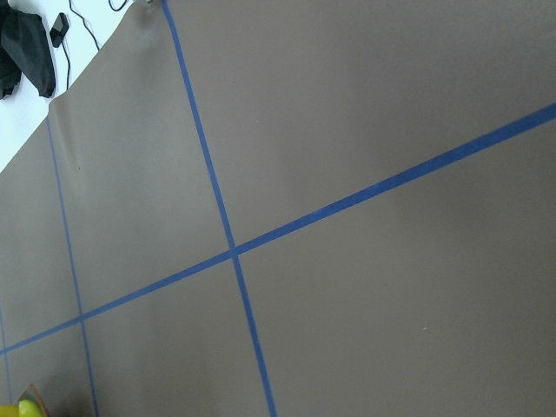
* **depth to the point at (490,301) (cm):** 31
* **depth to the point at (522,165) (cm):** 29
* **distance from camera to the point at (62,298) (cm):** 75
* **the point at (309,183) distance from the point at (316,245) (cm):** 6
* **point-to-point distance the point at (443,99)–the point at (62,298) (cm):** 73
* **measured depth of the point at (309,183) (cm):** 41
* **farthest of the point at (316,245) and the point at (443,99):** point at (316,245)
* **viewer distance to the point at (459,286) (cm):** 32
